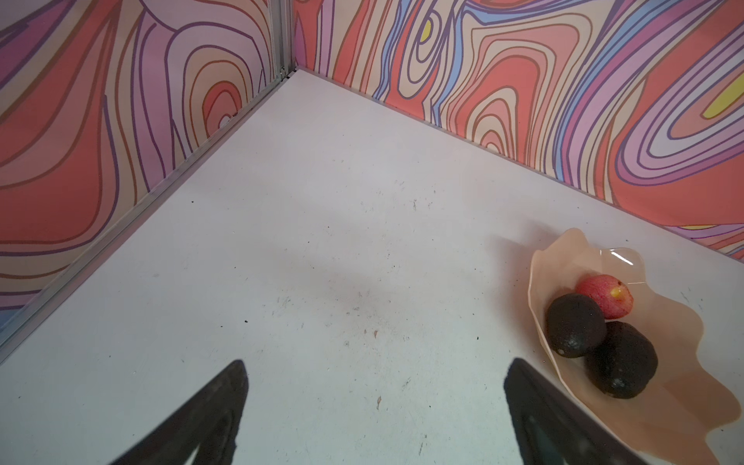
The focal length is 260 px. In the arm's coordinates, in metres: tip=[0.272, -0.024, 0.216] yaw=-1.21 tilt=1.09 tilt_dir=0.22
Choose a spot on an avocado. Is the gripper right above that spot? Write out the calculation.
Avocado: at (574, 318)
Where the gripper would land: (319, 407)
Offset right in the image ≈ 0.302 m
Offset up in the image ≈ 0.084 m
Image right, in the arm's axes = (cos(yaw), sin(yaw)) = (cos(-1.21), sin(-1.21)) = (0.353, -0.936)
Image up, in the arm's axes = (-sin(yaw), cos(yaw)) = (0.936, 0.353)
Move = offset right · image right + offset up · image up = 0.302 · (0.353, -0.936) + 0.084 · (0.936, 0.353) = (0.185, -0.253) m
New position = tip + move = (0.272, -0.024) + (0.185, -0.253) = (0.457, -0.277) m
Distance to move = √(0.185² + (-0.253)²) = 0.313 m
Lined up (within 0.02 m)? 0.313 ≥ 0.02, so no
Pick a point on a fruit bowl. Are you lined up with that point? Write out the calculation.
Fruit bowl: at (662, 422)
Where the gripper would land: (319, 407)
Offset right in the image ≈ 0.401 m
Offset up in the image ≈ -0.018 m
Image right, in the arm's axes = (cos(yaw), sin(yaw)) = (cos(-1.21), sin(-1.21)) = (0.353, -0.936)
Image up, in the arm's axes = (-sin(yaw), cos(yaw)) = (0.936, 0.353)
Move = offset right · image right + offset up · image up = 0.401 · (0.353, -0.936) + (-0.018) · (0.936, 0.353) = (0.125, -0.382) m
New position = tip + move = (0.272, -0.024) + (0.125, -0.382) = (0.397, -0.406) m
Distance to move = √(0.125² + (-0.382)²) = 0.402 m
Lined up (within 0.02 m)? 0.402 ≥ 0.02, so no
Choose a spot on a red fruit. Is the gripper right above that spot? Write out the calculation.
Red fruit: at (603, 288)
Where the gripper would land: (319, 407)
Offset right in the image ≈ 0.367 m
Offset up in the image ≈ 0.125 m
Image right, in the arm's axes = (cos(yaw), sin(yaw)) = (cos(-1.21), sin(-1.21)) = (0.353, -0.936)
Image up, in the arm's axes = (-sin(yaw), cos(yaw)) = (0.936, 0.353)
Move = offset right · image right + offset up · image up = 0.367 · (0.353, -0.936) + 0.125 · (0.936, 0.353) = (0.247, -0.299) m
New position = tip + move = (0.272, -0.024) + (0.247, -0.299) = (0.519, -0.323) m
Distance to move = √(0.247² + (-0.299)²) = 0.388 m
Lined up (within 0.02 m)? 0.388 ≥ 0.02, so no
